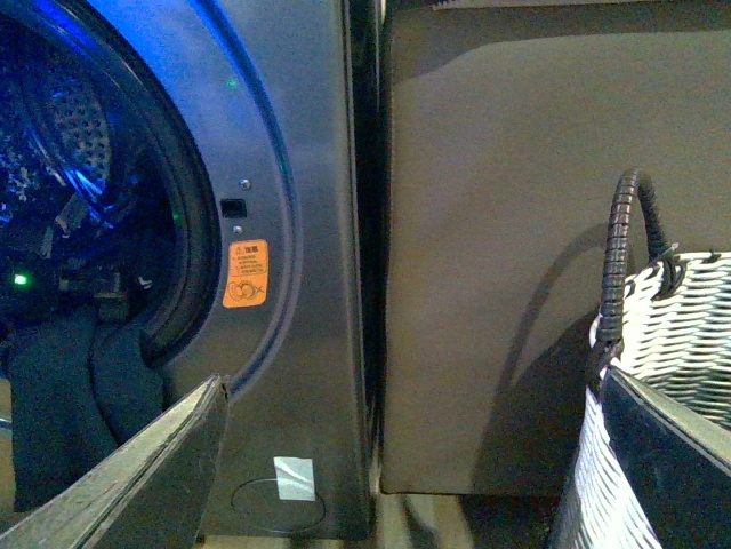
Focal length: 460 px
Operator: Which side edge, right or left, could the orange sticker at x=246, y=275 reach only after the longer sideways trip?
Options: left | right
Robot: right
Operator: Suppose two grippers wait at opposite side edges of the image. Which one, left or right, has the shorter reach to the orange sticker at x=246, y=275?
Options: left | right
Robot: left
